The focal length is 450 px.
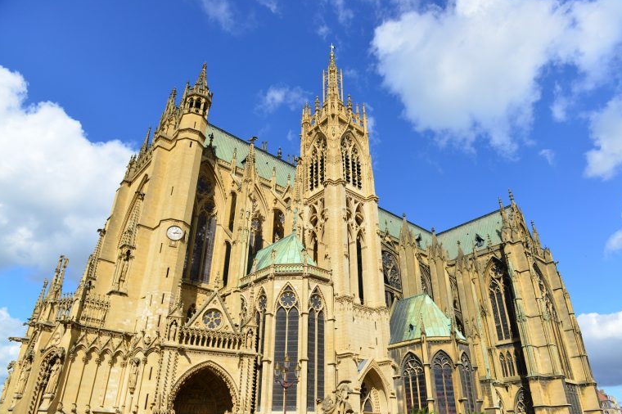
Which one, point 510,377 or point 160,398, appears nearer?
point 160,398

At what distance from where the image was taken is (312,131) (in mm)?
45798

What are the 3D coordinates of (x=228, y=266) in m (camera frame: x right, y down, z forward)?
(-6.42, 4.62, 34.96)

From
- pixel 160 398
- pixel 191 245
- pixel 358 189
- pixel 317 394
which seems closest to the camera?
pixel 160 398

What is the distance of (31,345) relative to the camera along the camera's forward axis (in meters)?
31.2

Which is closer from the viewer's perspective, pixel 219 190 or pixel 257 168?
pixel 219 190

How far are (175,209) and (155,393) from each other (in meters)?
12.2

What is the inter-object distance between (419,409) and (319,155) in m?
23.7

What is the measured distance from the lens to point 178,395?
26456mm

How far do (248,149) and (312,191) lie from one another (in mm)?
8813

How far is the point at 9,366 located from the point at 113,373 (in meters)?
13.3

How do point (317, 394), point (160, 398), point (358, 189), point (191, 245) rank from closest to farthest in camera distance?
point (160, 398) → point (317, 394) → point (191, 245) → point (358, 189)

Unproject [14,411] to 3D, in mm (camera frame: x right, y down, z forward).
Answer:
(-17233, 11858, 26083)

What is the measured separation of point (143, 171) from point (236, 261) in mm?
11964

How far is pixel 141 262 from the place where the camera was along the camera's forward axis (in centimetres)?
3012

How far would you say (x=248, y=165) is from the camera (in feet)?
122

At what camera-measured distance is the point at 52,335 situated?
2787 cm

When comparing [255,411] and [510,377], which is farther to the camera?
[510,377]

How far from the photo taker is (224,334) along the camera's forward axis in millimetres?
26554

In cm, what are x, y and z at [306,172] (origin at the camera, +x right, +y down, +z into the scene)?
(-45, -343, 4421)

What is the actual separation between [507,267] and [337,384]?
2922 cm

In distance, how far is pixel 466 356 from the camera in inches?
1422

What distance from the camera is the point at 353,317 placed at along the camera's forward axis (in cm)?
3482
